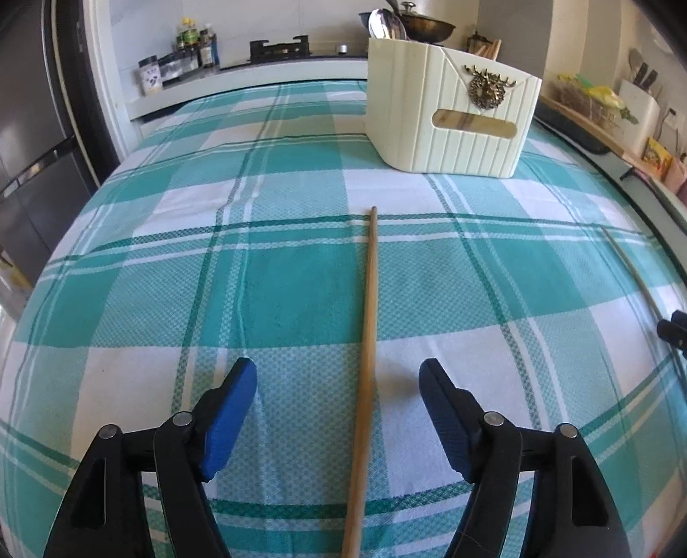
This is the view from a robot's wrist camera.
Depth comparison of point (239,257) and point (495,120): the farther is point (495,120).
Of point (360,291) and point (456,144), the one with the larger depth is point (456,144).
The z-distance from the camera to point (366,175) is 23.6 cm.
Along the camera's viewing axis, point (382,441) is 10.3 cm out.
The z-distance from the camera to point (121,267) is 16.3 cm.
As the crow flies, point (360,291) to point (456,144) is 17.6 cm.
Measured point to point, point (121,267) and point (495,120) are 34.0 cm apart.
